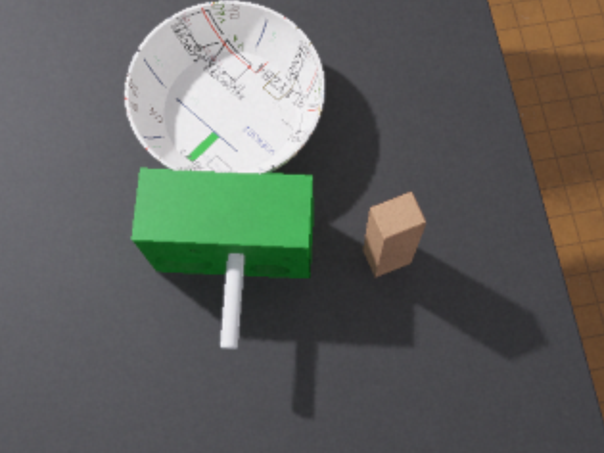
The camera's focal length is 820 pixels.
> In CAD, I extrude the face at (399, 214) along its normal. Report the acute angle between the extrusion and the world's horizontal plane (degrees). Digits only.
90
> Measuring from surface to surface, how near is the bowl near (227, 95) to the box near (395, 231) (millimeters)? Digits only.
73
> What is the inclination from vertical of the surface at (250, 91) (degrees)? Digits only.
90
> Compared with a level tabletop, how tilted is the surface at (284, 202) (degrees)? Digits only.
0
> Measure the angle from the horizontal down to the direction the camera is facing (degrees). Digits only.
72
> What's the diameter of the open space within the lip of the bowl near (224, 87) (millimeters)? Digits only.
134
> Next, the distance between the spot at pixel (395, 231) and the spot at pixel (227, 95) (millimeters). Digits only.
193
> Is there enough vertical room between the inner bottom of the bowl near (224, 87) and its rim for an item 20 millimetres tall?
Yes
